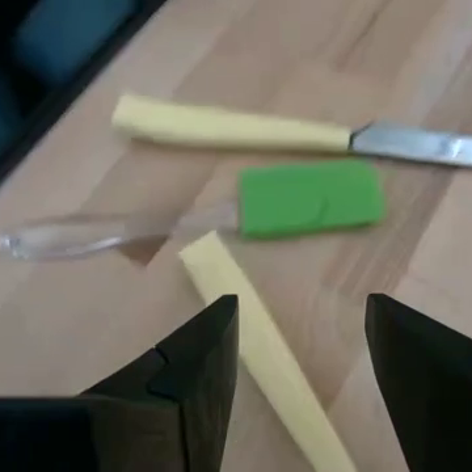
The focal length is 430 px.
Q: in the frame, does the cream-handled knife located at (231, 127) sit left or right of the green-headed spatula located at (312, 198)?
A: left
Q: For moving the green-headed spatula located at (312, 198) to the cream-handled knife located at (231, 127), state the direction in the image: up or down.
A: up
